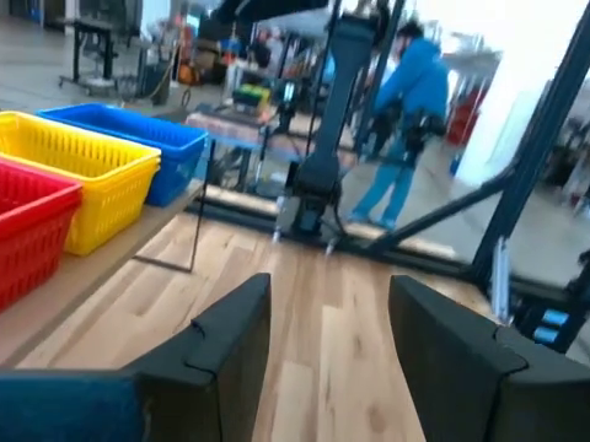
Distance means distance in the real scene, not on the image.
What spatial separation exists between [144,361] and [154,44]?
4963 millimetres

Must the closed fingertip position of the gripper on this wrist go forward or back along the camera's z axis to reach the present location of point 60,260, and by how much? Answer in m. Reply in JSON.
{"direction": "forward", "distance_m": 0.192}

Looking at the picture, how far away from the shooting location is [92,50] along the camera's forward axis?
4.64 meters

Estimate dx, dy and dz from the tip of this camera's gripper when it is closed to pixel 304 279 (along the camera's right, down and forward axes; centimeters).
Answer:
(0.4, 7.7, 55.5)

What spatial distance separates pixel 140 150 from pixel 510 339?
0.37 m

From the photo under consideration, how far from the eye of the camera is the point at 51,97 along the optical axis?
404.7cm

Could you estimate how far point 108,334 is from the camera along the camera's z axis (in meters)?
0.45

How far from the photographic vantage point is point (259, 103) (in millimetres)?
2305

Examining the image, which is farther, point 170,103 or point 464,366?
point 170,103

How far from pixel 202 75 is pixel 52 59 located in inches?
90.32

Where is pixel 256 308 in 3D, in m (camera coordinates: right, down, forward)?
(-0.008, 0.018, 0.082)

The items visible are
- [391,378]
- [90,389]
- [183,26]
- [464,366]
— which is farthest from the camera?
[183,26]

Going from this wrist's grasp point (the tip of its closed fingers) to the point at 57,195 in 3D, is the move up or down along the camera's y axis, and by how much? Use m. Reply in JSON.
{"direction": "up", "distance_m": 0.035}

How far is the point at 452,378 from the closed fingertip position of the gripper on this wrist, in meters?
0.04

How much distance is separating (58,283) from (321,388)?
297 millimetres

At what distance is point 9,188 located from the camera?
0.895 ft

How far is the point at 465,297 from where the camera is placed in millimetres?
745

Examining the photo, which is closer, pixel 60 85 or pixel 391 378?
pixel 391 378

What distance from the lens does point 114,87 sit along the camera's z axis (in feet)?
15.14

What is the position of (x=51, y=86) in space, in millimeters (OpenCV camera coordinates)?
(-2623, -1447, 4302)

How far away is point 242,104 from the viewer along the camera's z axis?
2.34 m

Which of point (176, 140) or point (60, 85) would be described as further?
point (60, 85)

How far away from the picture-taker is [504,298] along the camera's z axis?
28.66 inches

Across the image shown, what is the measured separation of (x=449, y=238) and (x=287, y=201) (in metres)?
0.39

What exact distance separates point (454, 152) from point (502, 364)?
451.4 cm

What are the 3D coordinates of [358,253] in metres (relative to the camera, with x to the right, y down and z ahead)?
(0.128, 0.066, 0.805)

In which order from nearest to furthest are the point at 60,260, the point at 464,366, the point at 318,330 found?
the point at 464,366
the point at 60,260
the point at 318,330
